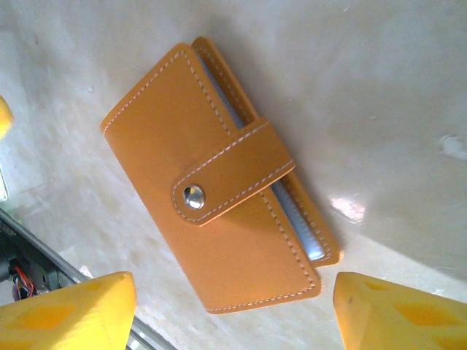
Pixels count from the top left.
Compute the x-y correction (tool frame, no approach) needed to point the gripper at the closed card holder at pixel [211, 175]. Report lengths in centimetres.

0.8 centimetres left / 2.7 centimetres up

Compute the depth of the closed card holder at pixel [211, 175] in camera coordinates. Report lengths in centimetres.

10.5 centimetres

